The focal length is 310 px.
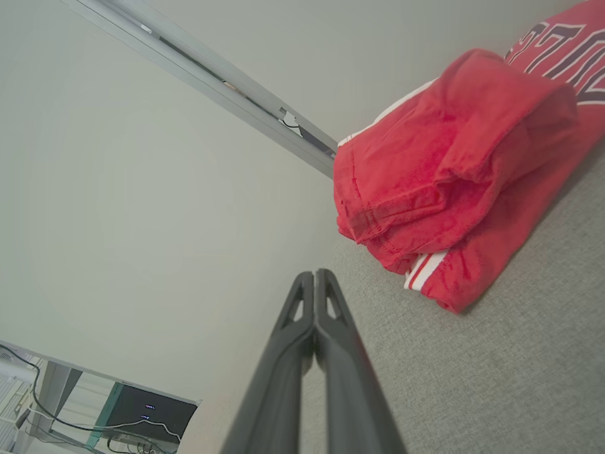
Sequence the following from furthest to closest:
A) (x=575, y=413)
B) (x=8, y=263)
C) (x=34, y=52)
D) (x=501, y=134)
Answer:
(x=8, y=263)
(x=34, y=52)
(x=501, y=134)
(x=575, y=413)

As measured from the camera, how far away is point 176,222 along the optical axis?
2.396 feet

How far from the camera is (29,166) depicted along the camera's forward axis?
64.8 cm

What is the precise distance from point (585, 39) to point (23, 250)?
3.414 ft

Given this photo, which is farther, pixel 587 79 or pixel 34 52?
pixel 34 52

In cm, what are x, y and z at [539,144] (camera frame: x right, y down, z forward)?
(12.5, -4.4, 15.9)

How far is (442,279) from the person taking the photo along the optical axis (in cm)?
19.1

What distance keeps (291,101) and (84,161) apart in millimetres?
449

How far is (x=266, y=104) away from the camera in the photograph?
609mm

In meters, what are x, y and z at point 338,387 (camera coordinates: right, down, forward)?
(0.007, 0.034, 0.065)

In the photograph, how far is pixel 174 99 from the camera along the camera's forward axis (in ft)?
1.962

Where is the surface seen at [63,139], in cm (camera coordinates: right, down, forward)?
(-48.4, -17.8, 62.7)

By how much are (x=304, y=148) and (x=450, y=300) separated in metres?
0.517

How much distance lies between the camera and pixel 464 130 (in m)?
0.183

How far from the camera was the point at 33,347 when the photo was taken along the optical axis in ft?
2.981

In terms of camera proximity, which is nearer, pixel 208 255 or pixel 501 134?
pixel 501 134

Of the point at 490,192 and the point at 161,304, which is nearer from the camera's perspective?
the point at 490,192

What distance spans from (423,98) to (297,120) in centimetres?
42.2

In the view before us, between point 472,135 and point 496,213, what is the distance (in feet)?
0.160

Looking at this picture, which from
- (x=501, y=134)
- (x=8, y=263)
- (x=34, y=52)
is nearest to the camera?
(x=501, y=134)

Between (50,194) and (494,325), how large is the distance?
0.846 meters

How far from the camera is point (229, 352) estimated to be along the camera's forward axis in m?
0.958

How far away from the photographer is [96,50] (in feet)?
1.809
